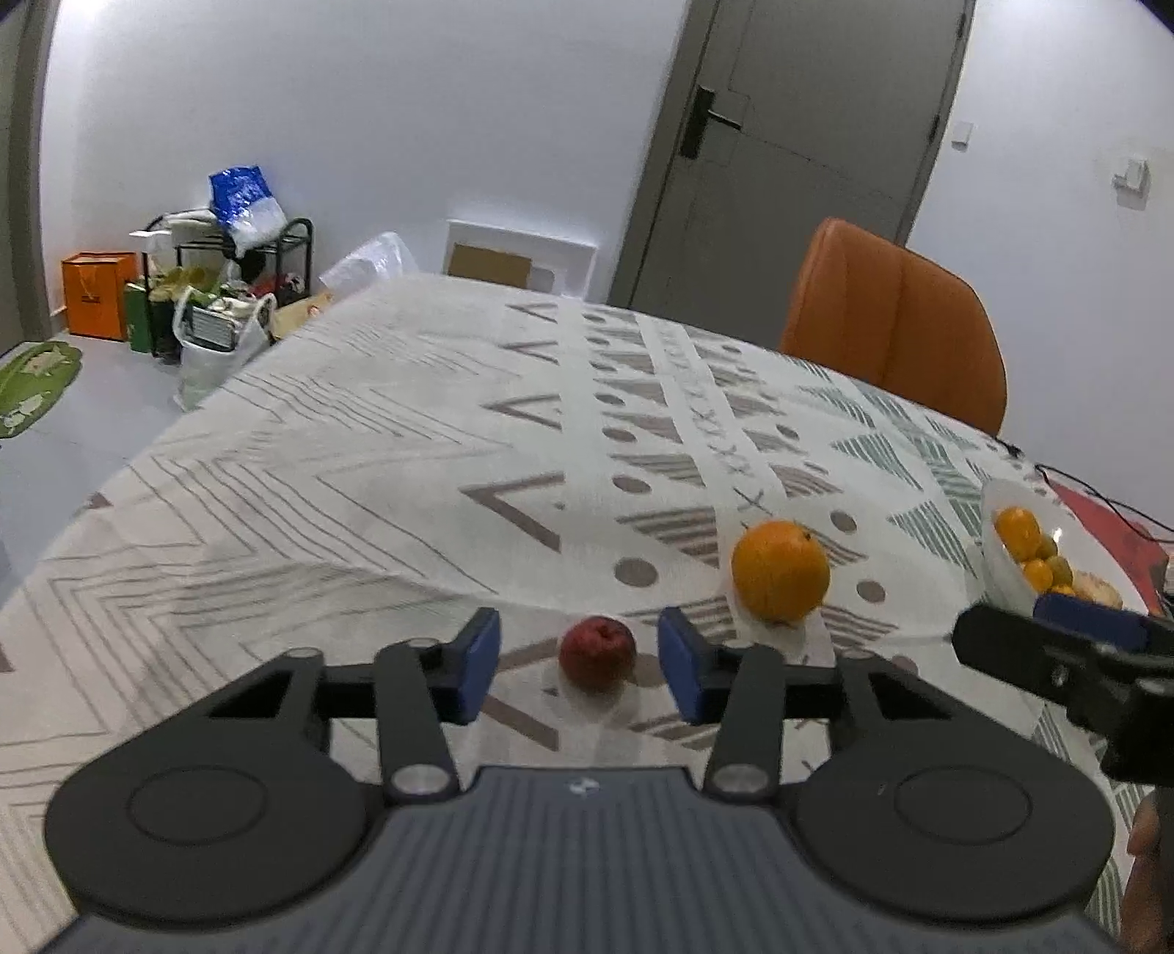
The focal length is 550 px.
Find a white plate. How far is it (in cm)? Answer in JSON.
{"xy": [1017, 594], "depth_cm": 22.5}
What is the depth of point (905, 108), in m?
1.172
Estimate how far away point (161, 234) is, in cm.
121.6
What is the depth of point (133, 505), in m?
0.169
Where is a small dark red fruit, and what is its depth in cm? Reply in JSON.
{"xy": [596, 654], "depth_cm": 16.4}
